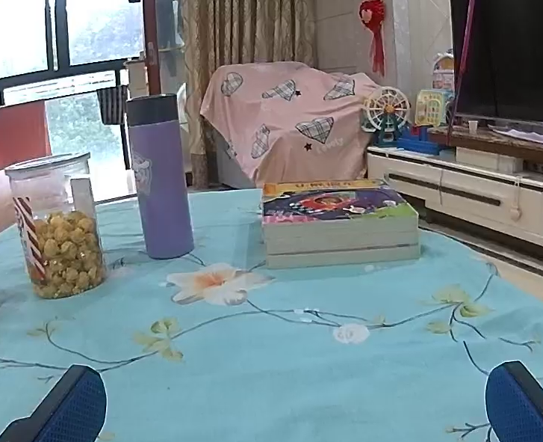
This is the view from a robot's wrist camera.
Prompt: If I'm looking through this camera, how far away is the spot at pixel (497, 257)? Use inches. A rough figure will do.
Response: 64 inches

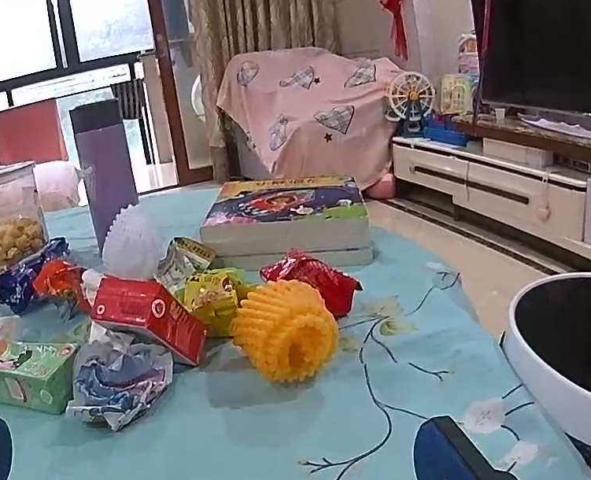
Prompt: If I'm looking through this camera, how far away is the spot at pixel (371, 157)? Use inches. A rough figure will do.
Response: 90 inches

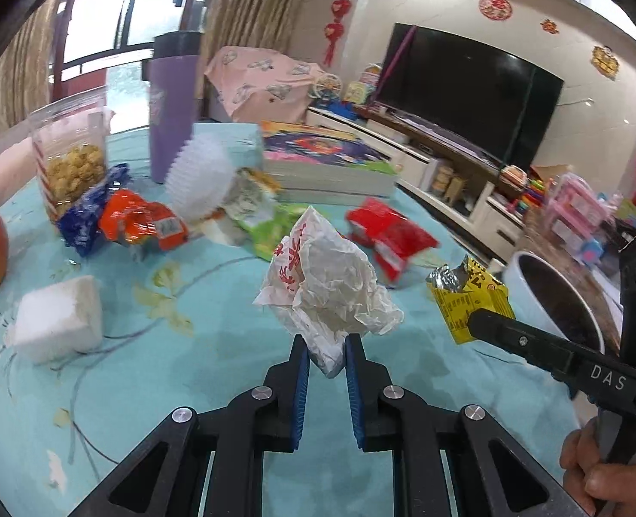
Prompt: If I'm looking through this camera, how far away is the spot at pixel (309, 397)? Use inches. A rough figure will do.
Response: 5 inches

